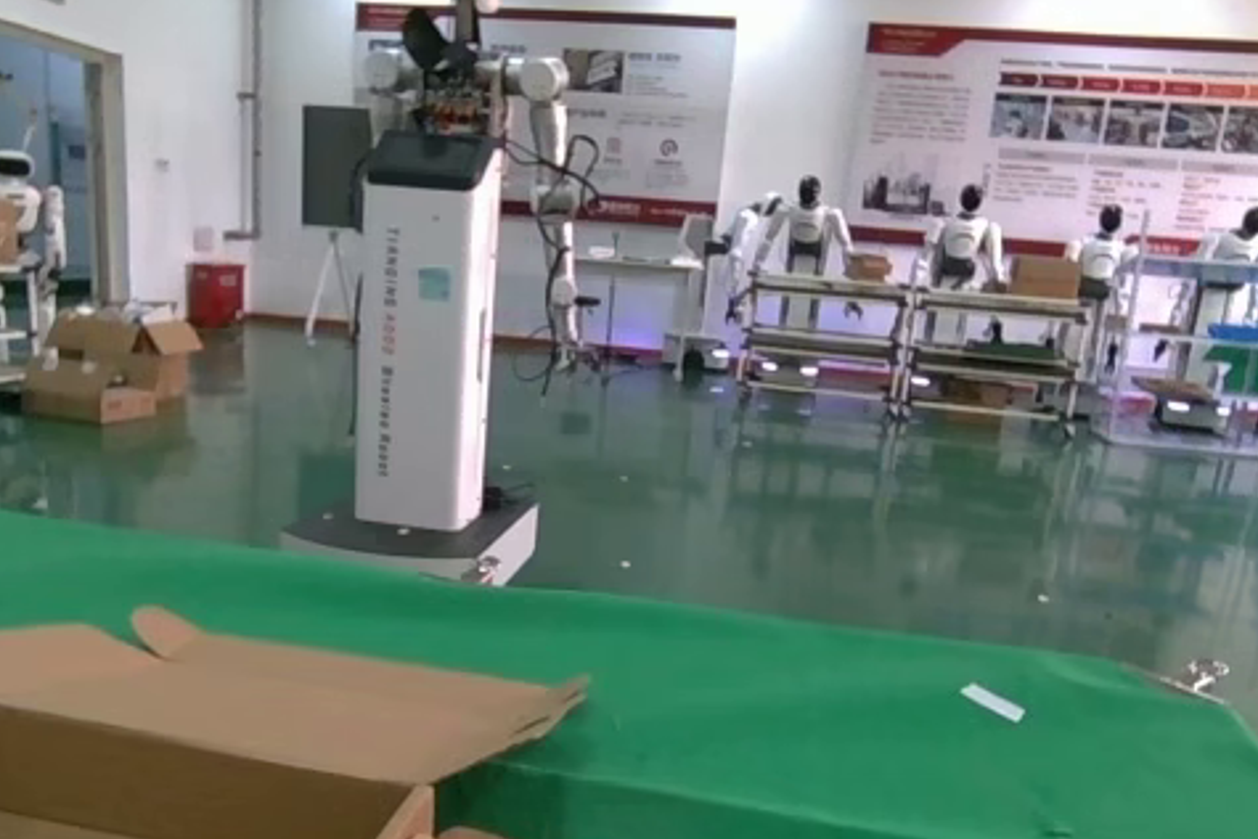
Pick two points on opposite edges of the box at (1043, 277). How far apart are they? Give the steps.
True size ≈ 35.3 cm
Edges: (1014, 274), (1079, 281)
Size in the image = sqrt((1079 - 1014)^2 + (281 - 274)^2) = 65 px
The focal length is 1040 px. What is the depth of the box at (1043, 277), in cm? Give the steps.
Depth = focal length * true size / size in the image = 1040 * 35.3 / 65 = 564.8 cm
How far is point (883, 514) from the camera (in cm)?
413.4
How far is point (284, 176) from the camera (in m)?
6.892
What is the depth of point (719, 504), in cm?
407.9
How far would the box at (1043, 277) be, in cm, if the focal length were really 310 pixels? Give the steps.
Depth = focal length * true size / size in the image = 310 * 35.3 / 65 = 168.4 cm
